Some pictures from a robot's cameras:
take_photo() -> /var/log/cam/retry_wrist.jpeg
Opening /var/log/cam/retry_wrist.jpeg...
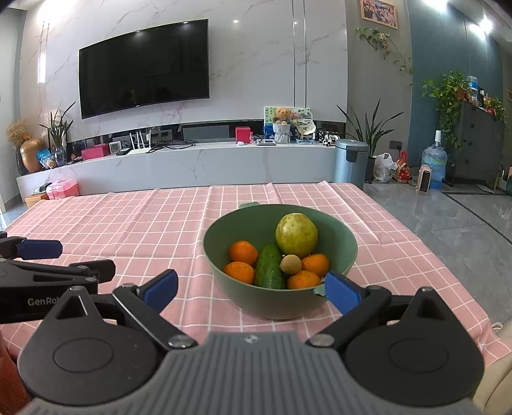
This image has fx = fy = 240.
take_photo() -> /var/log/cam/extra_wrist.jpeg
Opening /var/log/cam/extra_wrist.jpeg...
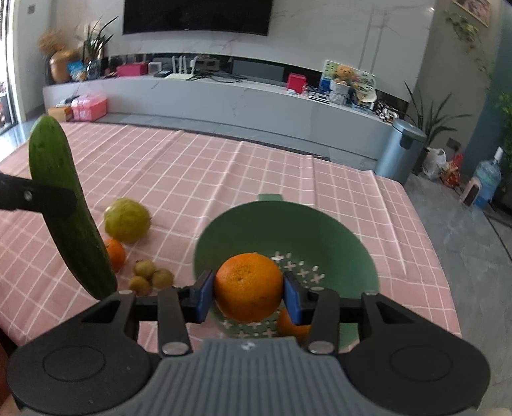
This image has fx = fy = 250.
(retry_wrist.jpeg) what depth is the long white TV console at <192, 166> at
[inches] 70.3
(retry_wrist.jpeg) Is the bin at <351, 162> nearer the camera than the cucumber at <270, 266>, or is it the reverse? cucumber
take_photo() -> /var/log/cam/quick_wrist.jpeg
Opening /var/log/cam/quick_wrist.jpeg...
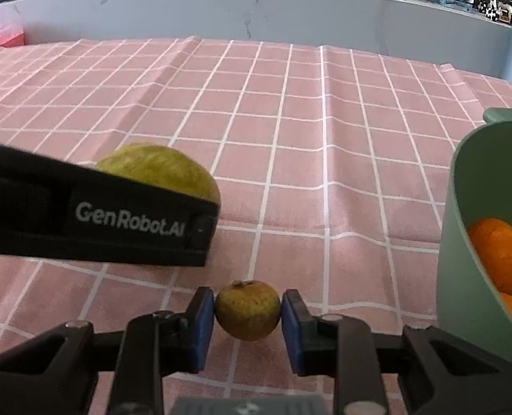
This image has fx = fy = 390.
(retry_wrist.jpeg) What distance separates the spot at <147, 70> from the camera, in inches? 60.8
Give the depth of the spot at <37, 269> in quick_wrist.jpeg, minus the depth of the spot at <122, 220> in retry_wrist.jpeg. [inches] -12.3
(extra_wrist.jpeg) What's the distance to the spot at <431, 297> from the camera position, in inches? 12.3
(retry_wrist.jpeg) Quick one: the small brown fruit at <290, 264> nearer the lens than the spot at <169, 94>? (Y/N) Y
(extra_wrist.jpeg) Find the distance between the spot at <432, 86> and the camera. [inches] 57.2
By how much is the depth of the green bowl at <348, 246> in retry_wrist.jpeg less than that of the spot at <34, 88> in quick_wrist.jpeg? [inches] 3.5
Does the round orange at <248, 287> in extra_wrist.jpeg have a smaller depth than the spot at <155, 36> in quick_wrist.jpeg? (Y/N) Y
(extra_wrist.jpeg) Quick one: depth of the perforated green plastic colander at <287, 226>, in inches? 12.7
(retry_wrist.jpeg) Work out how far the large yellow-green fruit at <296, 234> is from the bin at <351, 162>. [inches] 53.7
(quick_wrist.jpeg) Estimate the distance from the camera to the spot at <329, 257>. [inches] 8.3
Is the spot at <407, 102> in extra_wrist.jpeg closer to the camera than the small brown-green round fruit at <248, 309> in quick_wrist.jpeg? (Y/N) N
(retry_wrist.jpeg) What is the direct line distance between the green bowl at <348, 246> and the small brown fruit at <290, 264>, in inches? 3.1
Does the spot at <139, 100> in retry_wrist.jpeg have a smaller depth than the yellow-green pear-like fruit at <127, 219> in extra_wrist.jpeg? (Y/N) N
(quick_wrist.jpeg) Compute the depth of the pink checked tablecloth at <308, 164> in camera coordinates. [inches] 11.0
